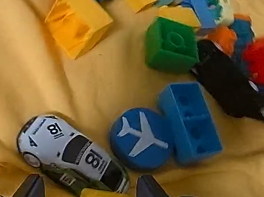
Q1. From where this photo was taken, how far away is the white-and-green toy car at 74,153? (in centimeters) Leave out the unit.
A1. 17.0

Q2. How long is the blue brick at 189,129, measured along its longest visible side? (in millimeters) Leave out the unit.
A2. 51

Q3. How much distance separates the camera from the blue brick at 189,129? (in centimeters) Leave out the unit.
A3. 20.8

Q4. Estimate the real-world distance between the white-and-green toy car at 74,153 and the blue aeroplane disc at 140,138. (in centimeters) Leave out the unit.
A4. 4.8

